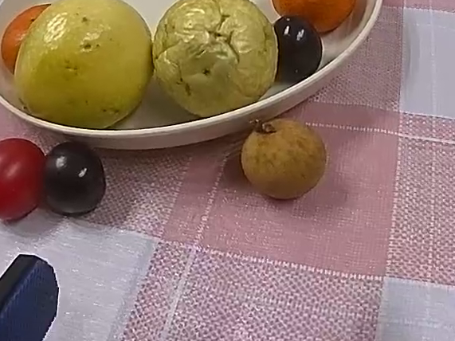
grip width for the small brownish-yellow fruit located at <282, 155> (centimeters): 2.8
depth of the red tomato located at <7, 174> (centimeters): 15.8
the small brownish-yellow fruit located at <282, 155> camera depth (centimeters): 15.4
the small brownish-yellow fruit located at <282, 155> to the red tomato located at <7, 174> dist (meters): 0.098
